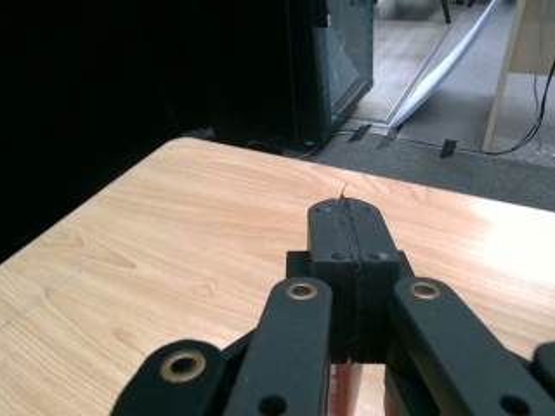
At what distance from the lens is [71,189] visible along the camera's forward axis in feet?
3.836

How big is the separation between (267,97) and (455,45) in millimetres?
1662

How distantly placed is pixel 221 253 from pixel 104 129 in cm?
102.8

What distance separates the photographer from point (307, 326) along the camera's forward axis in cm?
6.2

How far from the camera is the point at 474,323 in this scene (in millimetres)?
60

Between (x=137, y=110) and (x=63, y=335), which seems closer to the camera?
(x=63, y=335)

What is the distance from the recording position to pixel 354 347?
0.268 ft

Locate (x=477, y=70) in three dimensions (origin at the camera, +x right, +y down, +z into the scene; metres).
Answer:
(1.134, -0.782, 2.032)

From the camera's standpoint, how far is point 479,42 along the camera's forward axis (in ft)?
7.686

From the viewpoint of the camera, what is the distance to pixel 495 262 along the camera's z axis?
0.281 m

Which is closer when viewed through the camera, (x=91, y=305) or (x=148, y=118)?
(x=91, y=305)

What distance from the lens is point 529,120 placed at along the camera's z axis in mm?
1574

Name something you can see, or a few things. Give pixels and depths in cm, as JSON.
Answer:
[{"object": "dark cabinet", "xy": [325, 59], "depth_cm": 133.6}]

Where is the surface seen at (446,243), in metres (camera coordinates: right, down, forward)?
(0.141, 0.030, 0.303)

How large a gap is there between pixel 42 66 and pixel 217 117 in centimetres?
60.7

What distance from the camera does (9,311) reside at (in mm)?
326

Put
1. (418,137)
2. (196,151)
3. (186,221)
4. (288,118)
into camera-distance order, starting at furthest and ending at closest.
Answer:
(418,137) → (288,118) → (196,151) → (186,221)

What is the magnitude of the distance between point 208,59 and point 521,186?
3.919 ft
